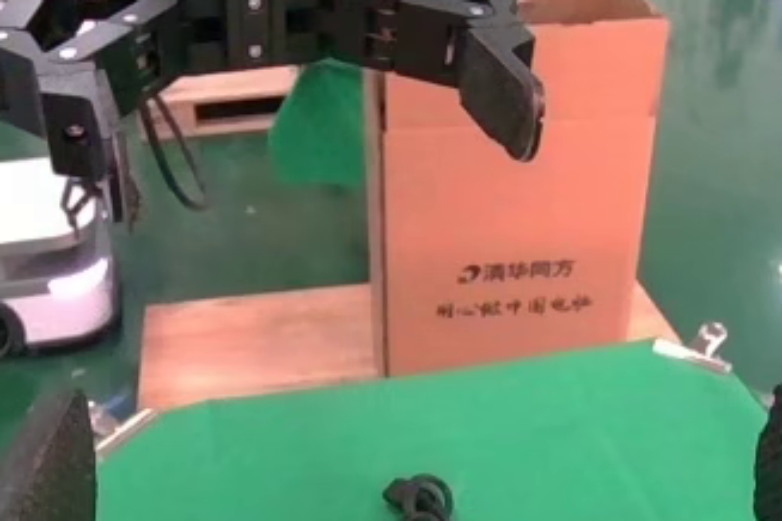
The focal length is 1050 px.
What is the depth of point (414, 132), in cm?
156.0
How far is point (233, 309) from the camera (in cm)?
245.1
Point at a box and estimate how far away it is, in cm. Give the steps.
Location: (503, 235)
Endpoints: (368, 174), (648, 166)
Size in the image = sqrt((648 - 368)^2 + (174 - 166)^2) = 280 px
True size ≈ 43.9 cm
Depth = focal length * true size / size in the image = 1050 * 43.9 / 280 = 164.6 cm
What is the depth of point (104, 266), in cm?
238.3
